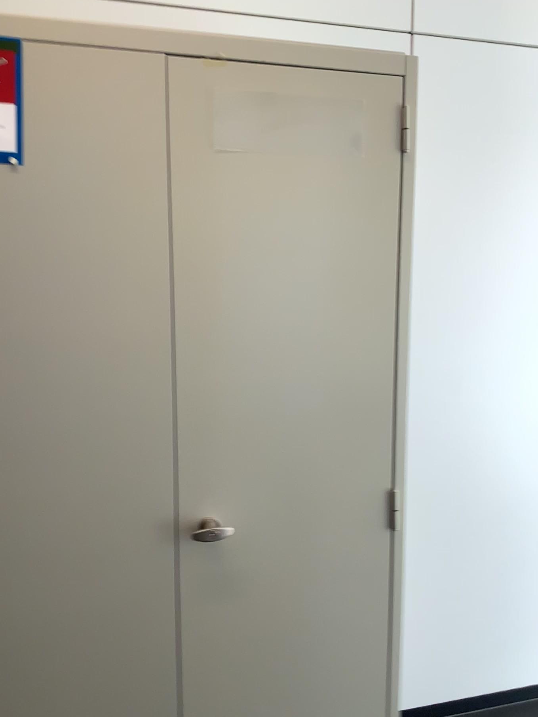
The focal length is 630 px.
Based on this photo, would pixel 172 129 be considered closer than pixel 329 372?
Yes

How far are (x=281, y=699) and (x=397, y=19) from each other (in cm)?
177

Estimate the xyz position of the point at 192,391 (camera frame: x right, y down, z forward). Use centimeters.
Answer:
(-15, 6, 124)

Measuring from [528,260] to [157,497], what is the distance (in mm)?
1390

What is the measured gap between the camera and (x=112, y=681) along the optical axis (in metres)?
1.27

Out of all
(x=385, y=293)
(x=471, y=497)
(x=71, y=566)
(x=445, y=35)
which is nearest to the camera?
(x=71, y=566)

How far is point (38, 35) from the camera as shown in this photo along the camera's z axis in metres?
1.10

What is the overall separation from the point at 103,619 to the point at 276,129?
1.01 meters

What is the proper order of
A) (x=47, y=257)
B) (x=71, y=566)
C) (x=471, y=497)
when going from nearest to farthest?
(x=47, y=257) → (x=71, y=566) → (x=471, y=497)

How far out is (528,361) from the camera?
6.63ft

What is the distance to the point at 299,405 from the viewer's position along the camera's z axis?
1299 mm

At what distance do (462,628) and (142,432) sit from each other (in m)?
1.45

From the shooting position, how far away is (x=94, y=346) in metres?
1.18

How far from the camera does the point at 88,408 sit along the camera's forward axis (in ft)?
3.91

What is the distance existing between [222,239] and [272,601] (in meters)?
0.76

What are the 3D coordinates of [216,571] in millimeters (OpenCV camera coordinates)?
(-108, 439, 1298)

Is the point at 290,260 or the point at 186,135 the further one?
the point at 290,260

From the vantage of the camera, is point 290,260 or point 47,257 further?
point 290,260

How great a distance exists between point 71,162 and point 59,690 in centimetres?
101

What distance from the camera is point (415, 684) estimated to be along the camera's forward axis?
2066 millimetres

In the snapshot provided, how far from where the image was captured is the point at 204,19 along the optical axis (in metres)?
1.64

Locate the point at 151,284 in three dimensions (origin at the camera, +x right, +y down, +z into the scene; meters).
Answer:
(-0.22, -0.14, 1.19)

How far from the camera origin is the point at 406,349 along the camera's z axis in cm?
138
